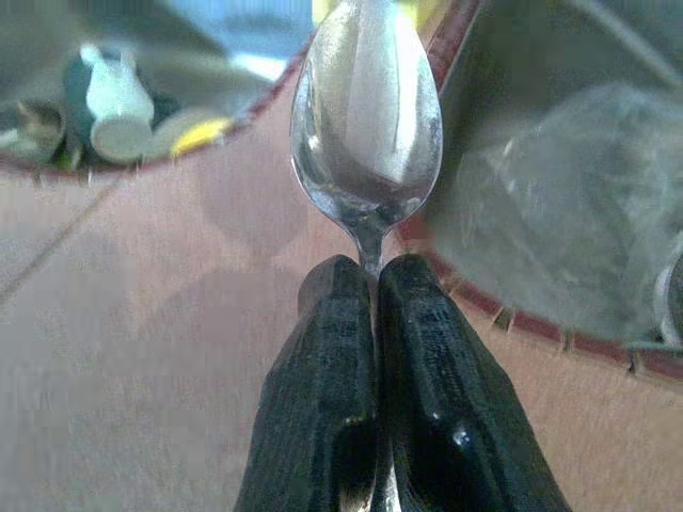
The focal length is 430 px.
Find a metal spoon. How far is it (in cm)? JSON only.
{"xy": [365, 112], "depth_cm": 11.3}
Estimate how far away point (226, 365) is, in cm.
13.7
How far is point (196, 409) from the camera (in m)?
0.129
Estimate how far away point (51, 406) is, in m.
0.132
